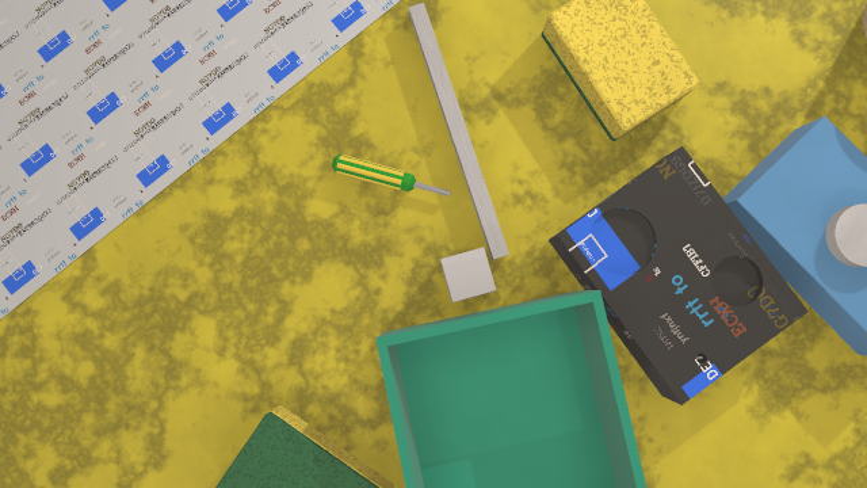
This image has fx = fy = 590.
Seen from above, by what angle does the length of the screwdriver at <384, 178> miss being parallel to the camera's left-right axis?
~15°

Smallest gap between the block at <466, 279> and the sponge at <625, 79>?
~14.2 cm

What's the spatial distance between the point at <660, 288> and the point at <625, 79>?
~16.3 cm

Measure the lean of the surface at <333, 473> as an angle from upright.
~90°

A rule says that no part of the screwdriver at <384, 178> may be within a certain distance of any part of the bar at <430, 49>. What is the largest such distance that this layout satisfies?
~1.5 cm

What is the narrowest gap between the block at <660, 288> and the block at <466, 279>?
~5.5 cm

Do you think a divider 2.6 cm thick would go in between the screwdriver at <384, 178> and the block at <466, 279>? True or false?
true

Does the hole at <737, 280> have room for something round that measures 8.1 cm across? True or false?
false

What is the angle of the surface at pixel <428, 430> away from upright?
~90°

